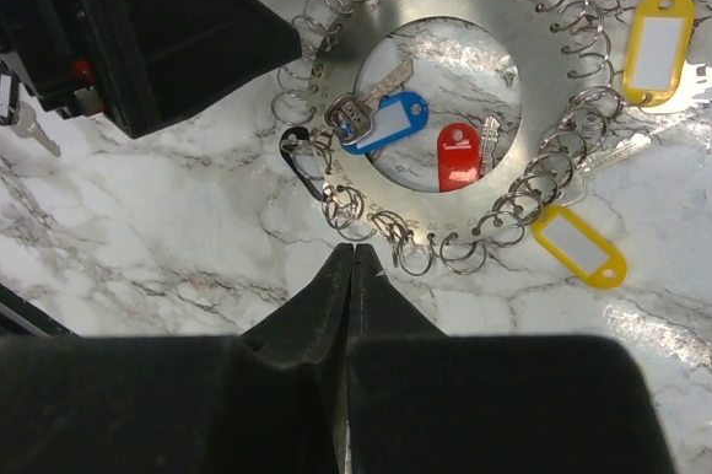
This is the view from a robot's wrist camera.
Question: How long does the red tag at pixel (459, 139) measure from end to end? Answer in a sentence.
Answer: Based on the photo, the length of the red tag at pixel (459, 139) is estimated at 3.2 cm.

Question: Looking at the yellow tag at pixel (598, 263), how wide is it? Answer in a sentence.
Answer: In reality, the yellow tag at pixel (598, 263) is 2.1 cm wide.

Question: Would the red tag at pixel (459, 139) go between two walls 0.9 cm apart?
Answer: Nope

Question: Report the longest visible dimension of the yellow tag at pixel (598, 263). Answer in a sentence.
Answer: From one end to the other, the yellow tag at pixel (598, 263) is roughly 4.7 cm.

Question: farther from camera: the blue tag at pixel (402, 116) or the silver key at pixel (25, 127)? Answer in a sentence.
Answer: Of the two, the blue tag at pixel (402, 116) and the silver key at pixel (25, 127), the farther is the silver key.

Question: Find the distance between the yellow tag at pixel (598, 263) and the camera. Answer in a sentence.
Answer: From where the picture was taken, the yellow tag at pixel (598, 263) is about 22.6 cm away.

